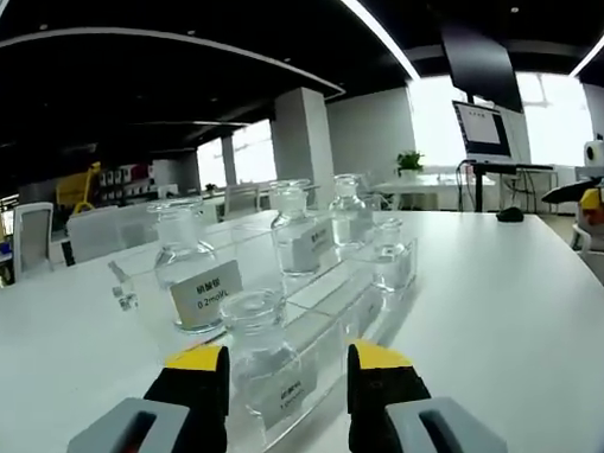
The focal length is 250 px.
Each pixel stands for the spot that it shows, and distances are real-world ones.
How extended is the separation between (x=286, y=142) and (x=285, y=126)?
0.321m

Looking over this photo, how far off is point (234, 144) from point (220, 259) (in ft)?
19.607

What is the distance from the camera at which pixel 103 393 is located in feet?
0.452

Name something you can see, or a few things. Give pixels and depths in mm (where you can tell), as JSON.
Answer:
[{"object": "labelled back-row bottle", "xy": [184, 274], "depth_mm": 136}, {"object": "monitor", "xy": [481, 132], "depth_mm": 779}, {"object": "clear acrylic reagent rack", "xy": [344, 304]}]

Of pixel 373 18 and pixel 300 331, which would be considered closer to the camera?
pixel 300 331

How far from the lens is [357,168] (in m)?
5.163

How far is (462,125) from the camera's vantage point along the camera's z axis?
0.763 metres

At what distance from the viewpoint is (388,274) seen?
0.272m

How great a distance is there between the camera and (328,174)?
459.9cm

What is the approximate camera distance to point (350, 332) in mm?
185

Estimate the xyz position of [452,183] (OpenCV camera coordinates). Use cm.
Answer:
(137.4, -38.7, 196.3)

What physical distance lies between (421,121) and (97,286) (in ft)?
16.845

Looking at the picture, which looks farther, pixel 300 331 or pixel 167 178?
pixel 167 178

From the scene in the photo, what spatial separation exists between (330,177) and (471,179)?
2988 millimetres

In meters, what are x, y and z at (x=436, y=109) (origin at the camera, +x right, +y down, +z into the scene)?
(2.581, -2.196, 3.909)

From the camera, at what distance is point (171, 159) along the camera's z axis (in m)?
5.346

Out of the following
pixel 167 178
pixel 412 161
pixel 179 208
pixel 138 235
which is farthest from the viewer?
pixel 167 178

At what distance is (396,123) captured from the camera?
4480mm
